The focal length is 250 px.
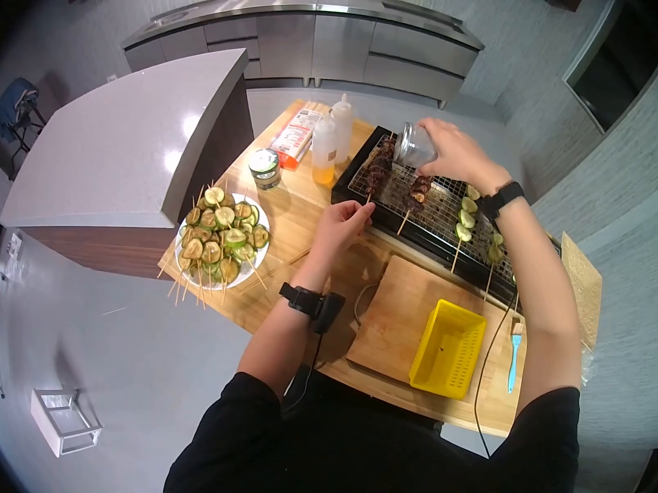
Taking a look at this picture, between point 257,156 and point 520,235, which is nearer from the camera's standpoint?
point 520,235

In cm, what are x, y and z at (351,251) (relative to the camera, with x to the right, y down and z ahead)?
(4.5, 1.0, 50.6)

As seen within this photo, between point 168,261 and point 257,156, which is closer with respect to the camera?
point 168,261

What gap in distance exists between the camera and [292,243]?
0.50m

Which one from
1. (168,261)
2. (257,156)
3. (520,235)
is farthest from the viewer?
(257,156)

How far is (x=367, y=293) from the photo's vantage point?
0.47 metres

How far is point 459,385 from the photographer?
36.5 centimetres

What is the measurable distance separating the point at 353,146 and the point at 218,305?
0.49m

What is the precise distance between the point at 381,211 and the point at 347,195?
0.09 meters

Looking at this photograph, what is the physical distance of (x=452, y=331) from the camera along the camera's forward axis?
435 mm

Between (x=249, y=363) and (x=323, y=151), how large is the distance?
1.298 ft

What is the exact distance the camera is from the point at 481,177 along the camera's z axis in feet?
1.01

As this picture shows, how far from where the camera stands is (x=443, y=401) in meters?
0.39

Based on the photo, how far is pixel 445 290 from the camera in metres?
0.47

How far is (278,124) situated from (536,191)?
2011 mm

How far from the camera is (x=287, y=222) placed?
520 mm

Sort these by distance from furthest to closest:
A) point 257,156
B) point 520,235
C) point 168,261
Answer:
point 257,156 → point 168,261 → point 520,235

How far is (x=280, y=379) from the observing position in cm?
36.0

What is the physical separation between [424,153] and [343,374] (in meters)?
0.43

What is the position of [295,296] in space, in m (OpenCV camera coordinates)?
(-0.052, 0.078, 0.387)

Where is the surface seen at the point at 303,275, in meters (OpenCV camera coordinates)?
(-0.041, 0.046, 0.397)

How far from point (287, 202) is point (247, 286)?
19.9 centimetres
